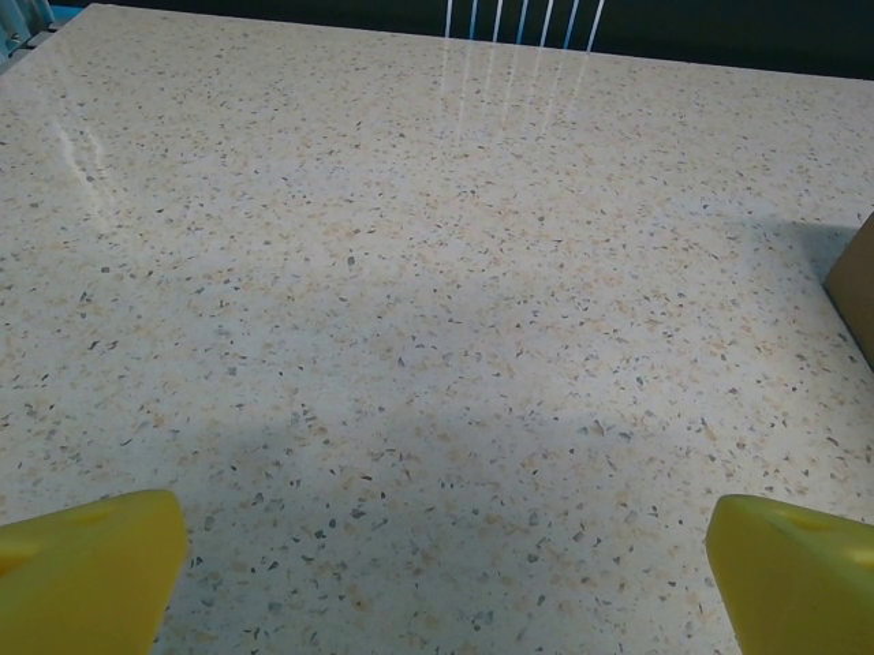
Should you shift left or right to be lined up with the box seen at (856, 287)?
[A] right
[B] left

A

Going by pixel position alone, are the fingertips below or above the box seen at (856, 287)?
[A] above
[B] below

B

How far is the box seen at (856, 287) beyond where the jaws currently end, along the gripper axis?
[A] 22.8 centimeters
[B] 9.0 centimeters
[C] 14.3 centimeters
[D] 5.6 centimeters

C

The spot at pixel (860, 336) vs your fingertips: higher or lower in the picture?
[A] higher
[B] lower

A

